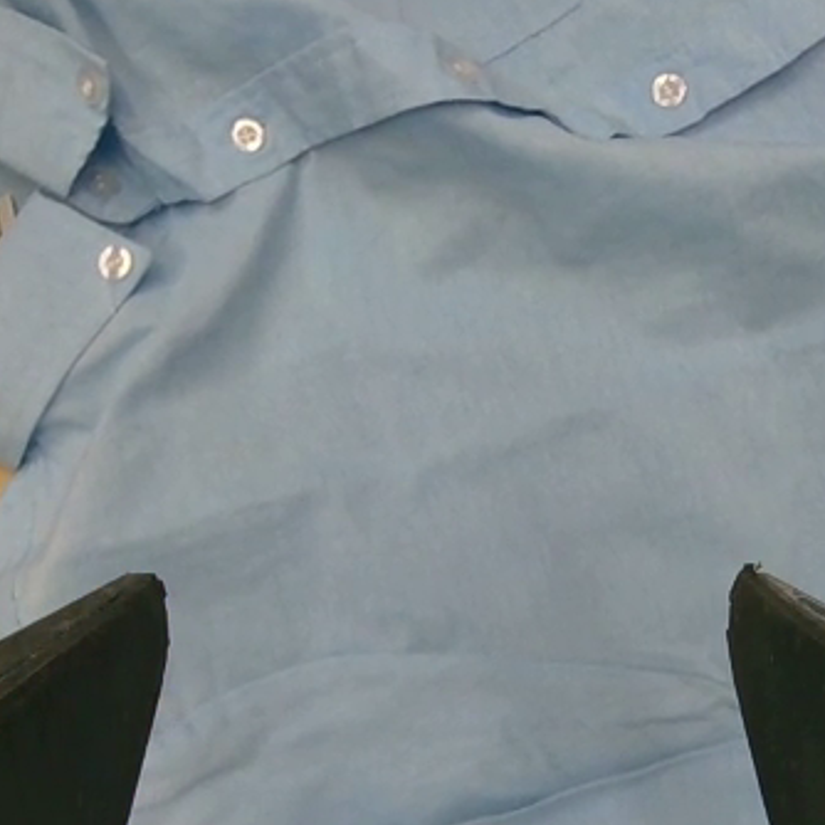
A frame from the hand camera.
Input: quick check: the light-blue garment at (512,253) left or right of the tool tip
Output: Right
Input: Along the direction of approach, how far does the light-blue garment lie ahead of the tips? No need to be exact.
Output: 0.18 metres
